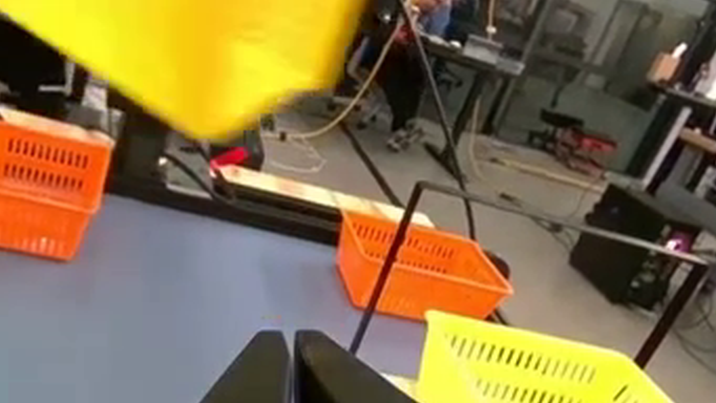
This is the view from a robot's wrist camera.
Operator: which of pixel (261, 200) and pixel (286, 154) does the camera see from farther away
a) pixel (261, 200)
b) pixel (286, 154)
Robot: b)
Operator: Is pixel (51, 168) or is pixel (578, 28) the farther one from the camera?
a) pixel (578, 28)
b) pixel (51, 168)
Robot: a)
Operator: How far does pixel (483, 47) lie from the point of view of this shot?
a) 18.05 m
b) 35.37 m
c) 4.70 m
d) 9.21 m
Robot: c)
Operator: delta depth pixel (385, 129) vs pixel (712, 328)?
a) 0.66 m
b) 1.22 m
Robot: b)
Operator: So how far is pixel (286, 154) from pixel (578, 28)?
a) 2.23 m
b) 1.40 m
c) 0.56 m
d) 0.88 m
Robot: a)
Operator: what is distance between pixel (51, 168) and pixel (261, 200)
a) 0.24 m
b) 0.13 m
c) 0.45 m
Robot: a)
